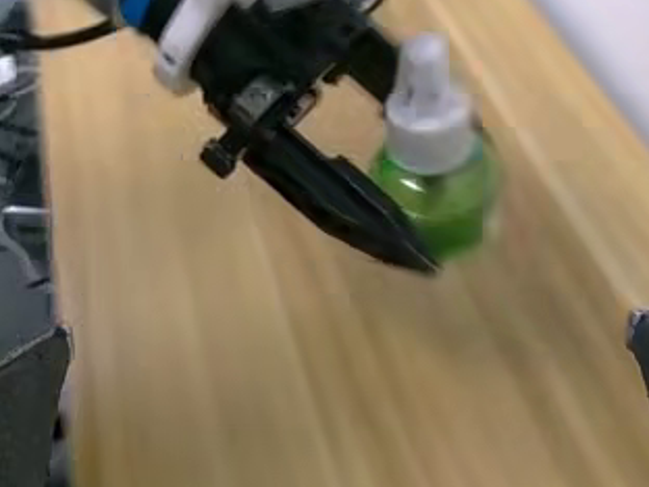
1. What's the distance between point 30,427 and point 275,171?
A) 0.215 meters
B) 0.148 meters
A
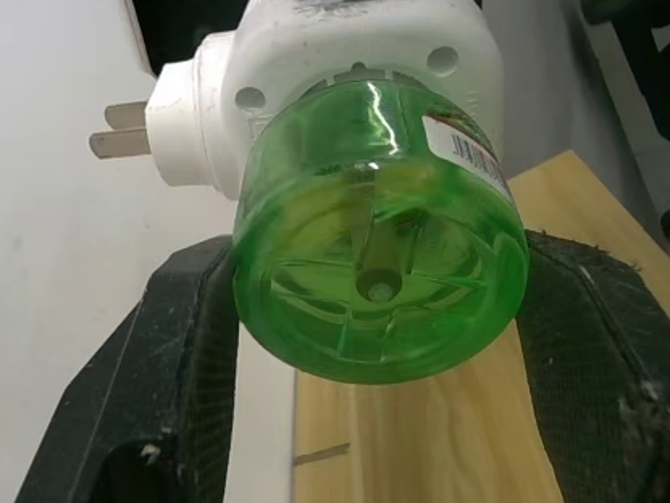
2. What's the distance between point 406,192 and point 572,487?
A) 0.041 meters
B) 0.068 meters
A
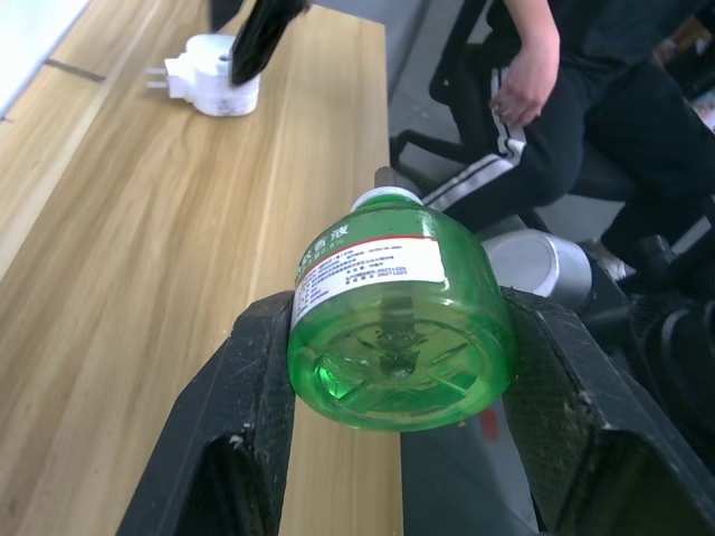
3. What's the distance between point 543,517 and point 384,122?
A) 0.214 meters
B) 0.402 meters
B
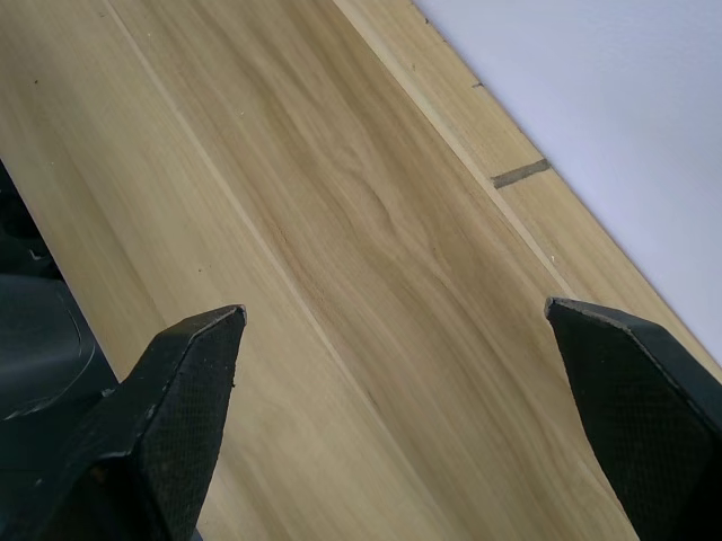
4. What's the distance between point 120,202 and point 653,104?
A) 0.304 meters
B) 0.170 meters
A
